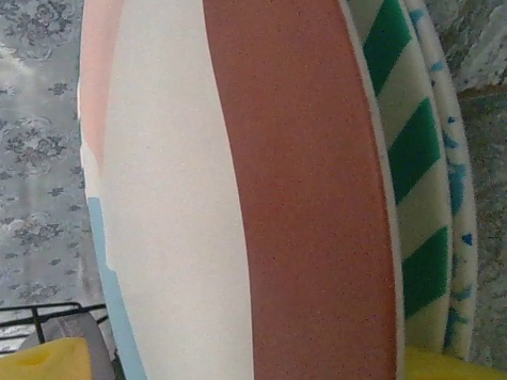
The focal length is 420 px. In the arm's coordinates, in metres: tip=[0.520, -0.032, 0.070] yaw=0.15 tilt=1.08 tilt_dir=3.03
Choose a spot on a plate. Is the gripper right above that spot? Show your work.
Plate: pixel (383, 26)
Spot straight below the gripper: (355, 306)
Error right in the picture ~ 0.015 m
Error up in the picture ~ 0.068 m
Picture right, in the arm's axes = (cos(yaw), sin(yaw)) = (cos(0.15), sin(0.15)) = (0.989, 0.149)
Picture up, in the arm's axes = (-sin(yaw), cos(yaw)) = (-0.149, 0.989)
Move = error right * picture right + error up * picture up = 0.015 * (0.989, 0.149) + 0.068 * (-0.149, 0.989) = (0.005, 0.069) m
Target = tip + move = (0.520, -0.032) + (0.005, 0.069) = (0.525, 0.037) m
Length of the move = sqrt(0.005**2 + 0.069**2) = 0.069 m
Lined up (within 0.02 m)? 0.069 >= 0.02, so no
